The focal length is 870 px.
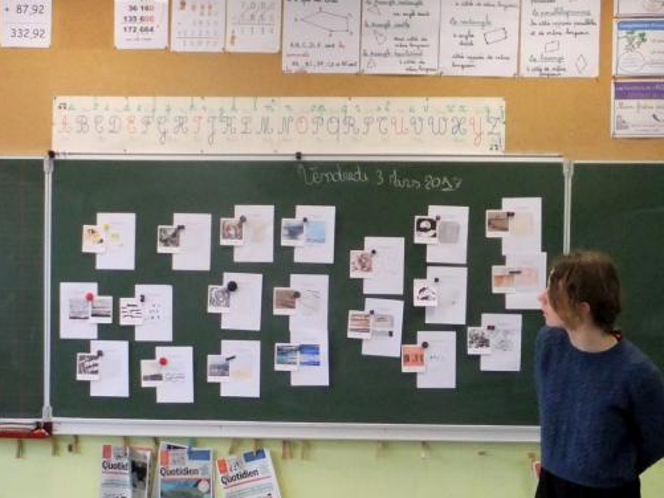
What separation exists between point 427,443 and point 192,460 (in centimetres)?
96

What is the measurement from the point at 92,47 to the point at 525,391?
2226 mm

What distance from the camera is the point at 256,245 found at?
3.49m

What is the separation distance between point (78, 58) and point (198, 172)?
2.24ft

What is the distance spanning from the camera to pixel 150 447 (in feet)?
11.4

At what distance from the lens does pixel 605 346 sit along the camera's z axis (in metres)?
2.53

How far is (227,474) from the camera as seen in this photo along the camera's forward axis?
347cm

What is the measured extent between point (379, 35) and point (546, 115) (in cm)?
74

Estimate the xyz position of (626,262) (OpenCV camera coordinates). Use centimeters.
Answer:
(115, 6, 354)

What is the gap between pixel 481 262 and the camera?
3515 millimetres

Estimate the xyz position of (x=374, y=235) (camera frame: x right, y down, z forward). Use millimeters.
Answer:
(163, -50, 3501)

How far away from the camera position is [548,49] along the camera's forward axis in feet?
11.9

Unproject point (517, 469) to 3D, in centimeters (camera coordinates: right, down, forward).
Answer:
(74, 89, 353)

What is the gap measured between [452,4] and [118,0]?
1342mm

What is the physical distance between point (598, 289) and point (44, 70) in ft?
7.70

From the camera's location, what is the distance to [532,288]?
352 centimetres

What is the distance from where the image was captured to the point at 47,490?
345cm

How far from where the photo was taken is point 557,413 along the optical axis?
259 centimetres
